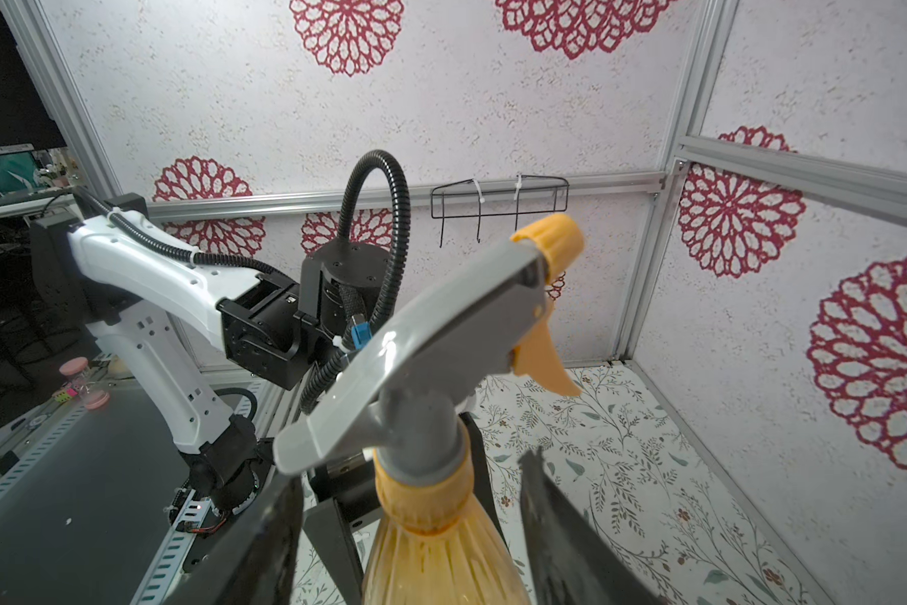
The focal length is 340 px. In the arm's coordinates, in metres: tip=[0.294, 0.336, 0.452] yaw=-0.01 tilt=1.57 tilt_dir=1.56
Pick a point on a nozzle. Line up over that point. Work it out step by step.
Nozzle: at (446, 331)
Where the gripper would land: (414, 487)
Gap right in the image ≈ 0.010 m
Gap up in the image ≈ 0.009 m
Image right, in the arm's axes = (cos(yaw), sin(yaw)) = (cos(-0.01), sin(-0.01)) = (1.000, -0.010)
Image up, in the arm's axes = (-sin(yaw), cos(yaw)) = (0.010, 1.000)
Move = gap right * image right + gap up * image up = 0.010 * (1.000, -0.010) + 0.009 * (0.010, 1.000) = (0.010, 0.009) m
Target = tip + move = (0.294, 0.336) + (0.010, 0.009) = (0.304, 0.345) m
Length of the move = sqrt(0.010^2 + 0.009^2) = 0.013 m
Lined up already (within 0.02 m)? 0.013 < 0.02, so yes
